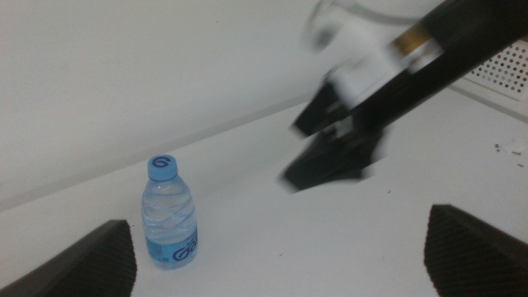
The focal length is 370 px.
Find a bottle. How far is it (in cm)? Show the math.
Location: (167, 209)
Edges: (142, 215), (194, 208)
Size in the image = sqrt((194 - 142)^2 + (215 - 208)^2) = 52 px
Real size: about 6.0 cm
Depth = focal length * real size / size in the image = 370 * 6.0 / 52 = 42.7 cm
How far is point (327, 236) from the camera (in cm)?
54.2
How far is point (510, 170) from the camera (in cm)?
68.0
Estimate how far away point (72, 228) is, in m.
0.535
